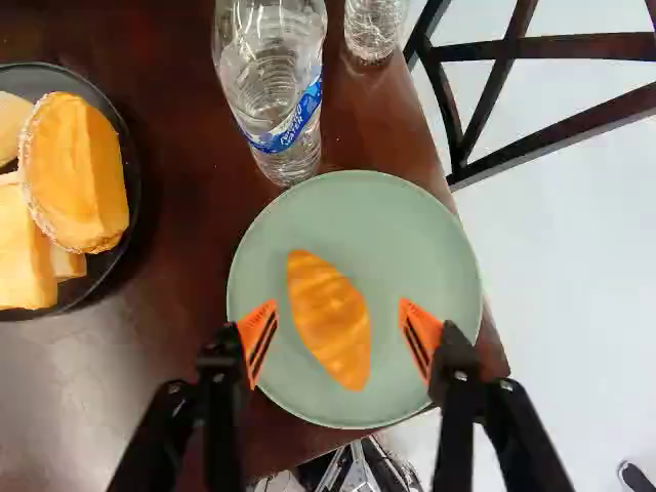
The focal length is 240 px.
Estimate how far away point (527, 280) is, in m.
1.038
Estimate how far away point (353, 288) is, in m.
0.231
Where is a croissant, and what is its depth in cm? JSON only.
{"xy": [328, 318], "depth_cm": 21.5}
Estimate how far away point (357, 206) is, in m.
0.250
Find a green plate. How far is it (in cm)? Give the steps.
Position in the image: (419, 241)
Edge pixels: (311, 179), (400, 421)
Apparent span = sqrt((400 - 311)**2 + (421 - 179)**2) = 258 px
Actual span ~ 25.7 cm
Distance = focal length * actual span / apparent span = 240 * 25.7 / 258 = 23.9 cm
